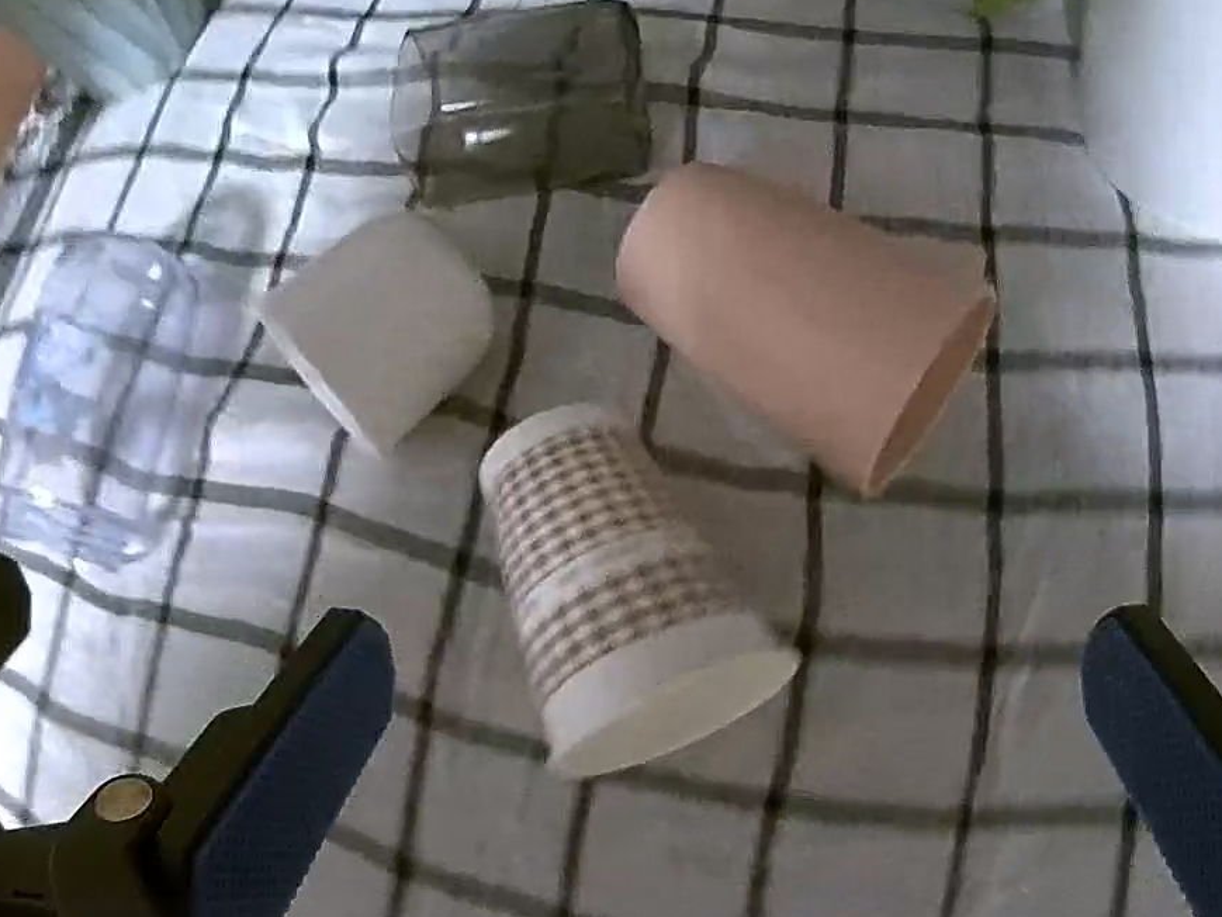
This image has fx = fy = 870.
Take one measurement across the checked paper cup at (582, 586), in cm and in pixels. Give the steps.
Real span ~ 10.5 cm
Opposite edges: (485, 455), (697, 741)
Apparent span = sqrt((697 - 485)**2 + (741 - 455)**2) = 356 px
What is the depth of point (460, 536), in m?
0.279
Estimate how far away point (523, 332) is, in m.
0.311
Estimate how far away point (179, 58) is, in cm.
39.4
